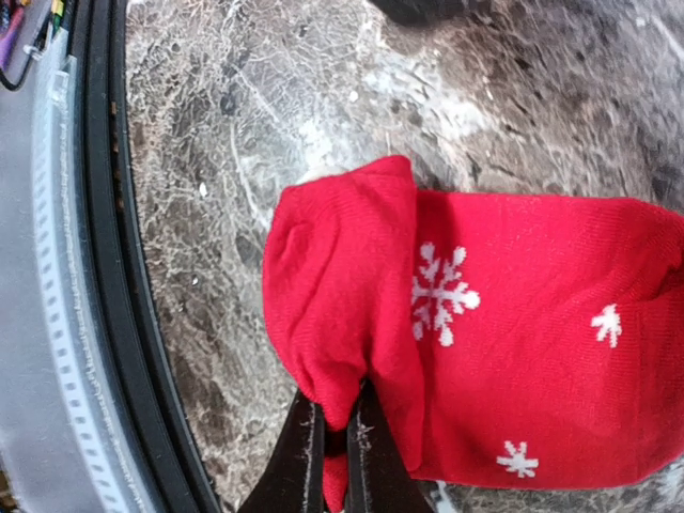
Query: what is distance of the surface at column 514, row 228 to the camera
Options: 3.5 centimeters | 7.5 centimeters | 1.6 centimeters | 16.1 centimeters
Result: 7.5 centimeters
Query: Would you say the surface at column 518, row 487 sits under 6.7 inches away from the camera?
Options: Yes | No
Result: Yes
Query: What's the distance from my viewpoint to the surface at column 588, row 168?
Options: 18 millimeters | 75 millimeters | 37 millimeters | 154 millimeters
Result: 75 millimeters
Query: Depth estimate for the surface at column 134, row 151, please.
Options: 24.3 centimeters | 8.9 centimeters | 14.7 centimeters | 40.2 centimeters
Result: 14.7 centimeters
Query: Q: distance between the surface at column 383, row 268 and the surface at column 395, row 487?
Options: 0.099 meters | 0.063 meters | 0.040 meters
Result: 0.040 meters
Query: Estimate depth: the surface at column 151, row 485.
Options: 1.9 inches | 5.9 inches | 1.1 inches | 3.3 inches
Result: 5.9 inches
